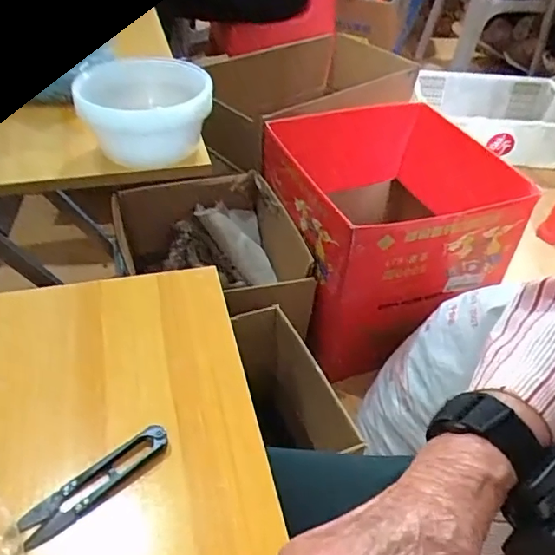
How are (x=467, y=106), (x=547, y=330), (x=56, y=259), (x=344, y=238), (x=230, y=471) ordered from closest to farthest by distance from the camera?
(x=547, y=330)
(x=230, y=471)
(x=344, y=238)
(x=56, y=259)
(x=467, y=106)

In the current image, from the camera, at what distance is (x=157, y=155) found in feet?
1.92

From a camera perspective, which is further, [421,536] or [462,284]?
[462,284]

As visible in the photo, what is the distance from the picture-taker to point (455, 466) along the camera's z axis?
9.40 inches

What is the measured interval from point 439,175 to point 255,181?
452 millimetres

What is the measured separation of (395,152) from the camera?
1168 mm

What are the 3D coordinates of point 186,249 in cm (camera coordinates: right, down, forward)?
(-17.1, -5.3, 102.6)

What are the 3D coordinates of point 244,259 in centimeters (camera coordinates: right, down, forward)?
(-6.1, -3.4, 104.0)

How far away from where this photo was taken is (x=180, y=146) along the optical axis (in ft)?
1.91

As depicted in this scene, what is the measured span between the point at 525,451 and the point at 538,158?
160.2 centimetres

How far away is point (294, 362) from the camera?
2.753 feet

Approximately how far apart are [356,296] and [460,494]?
0.69 metres

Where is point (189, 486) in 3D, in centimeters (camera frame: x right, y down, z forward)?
(-5.5, 13.1, 34.6)

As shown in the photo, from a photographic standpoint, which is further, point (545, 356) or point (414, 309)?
point (414, 309)

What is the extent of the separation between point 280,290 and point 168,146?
337mm

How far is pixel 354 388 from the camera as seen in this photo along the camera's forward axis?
1.04 meters

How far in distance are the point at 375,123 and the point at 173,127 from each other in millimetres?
645

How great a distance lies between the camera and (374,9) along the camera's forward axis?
1937mm

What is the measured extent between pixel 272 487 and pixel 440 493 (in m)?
0.14

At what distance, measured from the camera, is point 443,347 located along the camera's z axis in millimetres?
718

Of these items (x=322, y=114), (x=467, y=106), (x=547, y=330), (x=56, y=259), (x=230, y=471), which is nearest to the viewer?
(x=547, y=330)

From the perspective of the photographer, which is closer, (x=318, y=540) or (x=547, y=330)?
(x=318, y=540)

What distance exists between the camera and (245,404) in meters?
0.39
